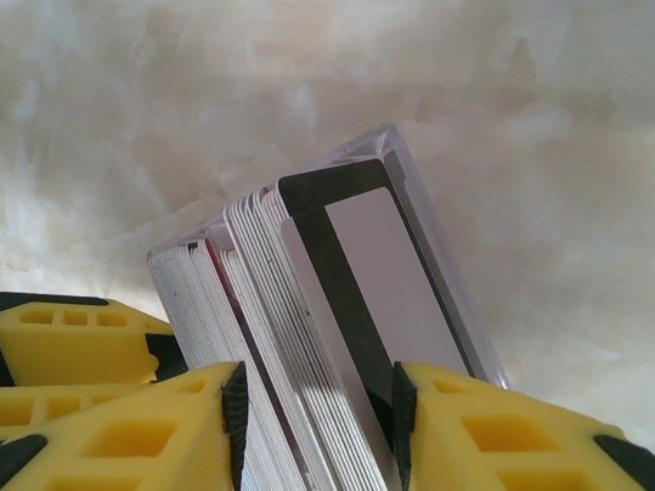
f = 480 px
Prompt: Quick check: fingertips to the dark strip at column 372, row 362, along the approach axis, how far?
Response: 0.016m

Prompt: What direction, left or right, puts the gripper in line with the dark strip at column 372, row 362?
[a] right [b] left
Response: [a]

